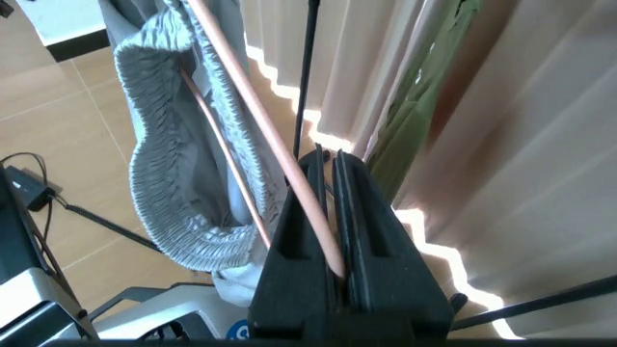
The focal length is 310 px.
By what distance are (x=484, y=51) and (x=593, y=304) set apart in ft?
2.212

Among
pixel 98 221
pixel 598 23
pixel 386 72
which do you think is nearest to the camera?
pixel 598 23

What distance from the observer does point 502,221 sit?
83.8cm

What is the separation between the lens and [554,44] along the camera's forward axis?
535 millimetres

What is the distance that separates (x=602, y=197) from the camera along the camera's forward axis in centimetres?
61.1

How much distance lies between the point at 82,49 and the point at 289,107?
111.8 centimetres

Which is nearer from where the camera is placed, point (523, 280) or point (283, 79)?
point (523, 280)

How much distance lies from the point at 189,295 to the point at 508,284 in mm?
938

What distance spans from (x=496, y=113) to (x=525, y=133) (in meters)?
0.071

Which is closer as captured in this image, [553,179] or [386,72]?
[553,179]

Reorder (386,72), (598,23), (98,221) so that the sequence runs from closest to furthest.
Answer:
(598,23)
(386,72)
(98,221)

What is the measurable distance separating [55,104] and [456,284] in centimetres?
184.6

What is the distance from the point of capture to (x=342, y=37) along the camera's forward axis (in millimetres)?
890

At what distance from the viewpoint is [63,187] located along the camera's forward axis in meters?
1.227

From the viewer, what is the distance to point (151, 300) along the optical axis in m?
0.823

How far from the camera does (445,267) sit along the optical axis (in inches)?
43.96

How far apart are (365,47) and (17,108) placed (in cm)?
156.9

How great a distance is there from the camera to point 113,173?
1266 mm

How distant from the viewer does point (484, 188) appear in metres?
0.829

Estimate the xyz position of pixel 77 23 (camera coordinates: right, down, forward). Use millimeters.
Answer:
(-1158, -768, 1569)

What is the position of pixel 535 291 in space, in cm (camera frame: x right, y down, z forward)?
(65.1, 33.1, 89.1)

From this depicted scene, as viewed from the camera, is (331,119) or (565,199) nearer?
(565,199)

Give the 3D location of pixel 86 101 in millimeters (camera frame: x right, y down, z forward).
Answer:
(-1018, -341, 1437)
